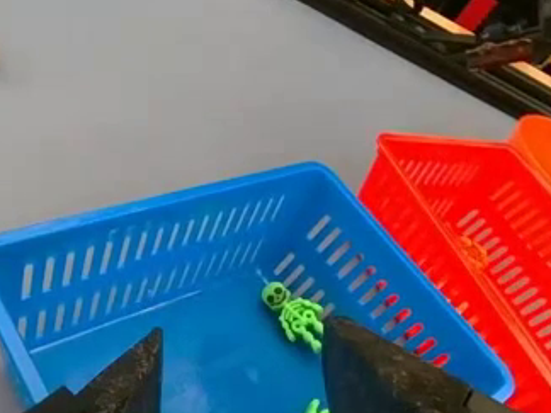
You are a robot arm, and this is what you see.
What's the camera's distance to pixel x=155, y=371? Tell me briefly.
Approximately 8.4 centimeters.
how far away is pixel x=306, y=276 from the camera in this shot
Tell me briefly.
About 24.4 centimeters.
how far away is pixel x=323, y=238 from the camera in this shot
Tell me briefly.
Maybe 23.9 centimeters.
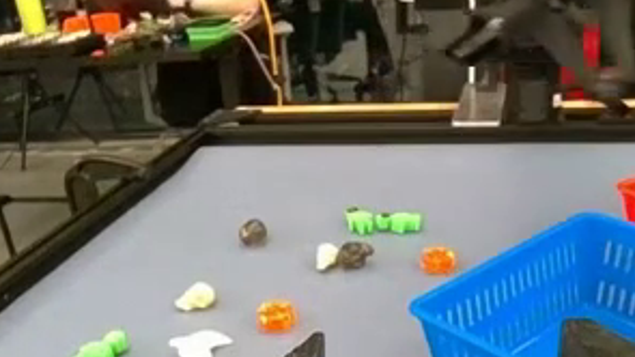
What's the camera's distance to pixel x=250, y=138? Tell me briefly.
Approximately 79.2 centimeters.
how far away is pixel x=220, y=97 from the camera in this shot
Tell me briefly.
About 246.0 centimeters.
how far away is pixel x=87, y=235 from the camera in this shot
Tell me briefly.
Maybe 58.6 centimeters.
